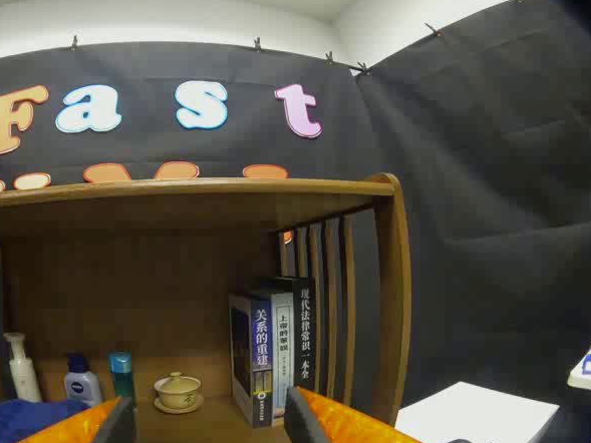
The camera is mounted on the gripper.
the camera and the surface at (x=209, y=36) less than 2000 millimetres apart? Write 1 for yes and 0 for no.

1

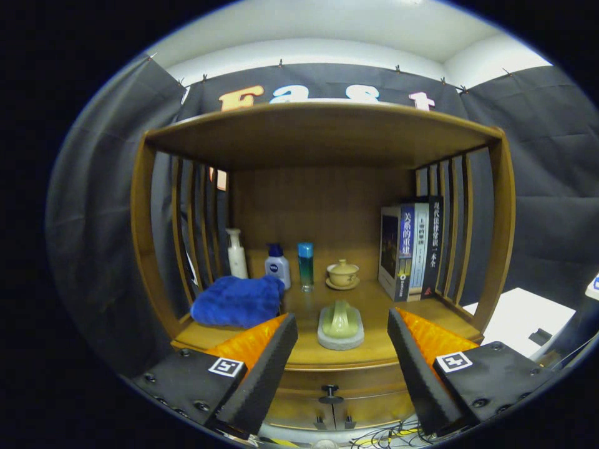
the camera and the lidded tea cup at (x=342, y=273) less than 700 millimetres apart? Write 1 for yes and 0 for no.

1

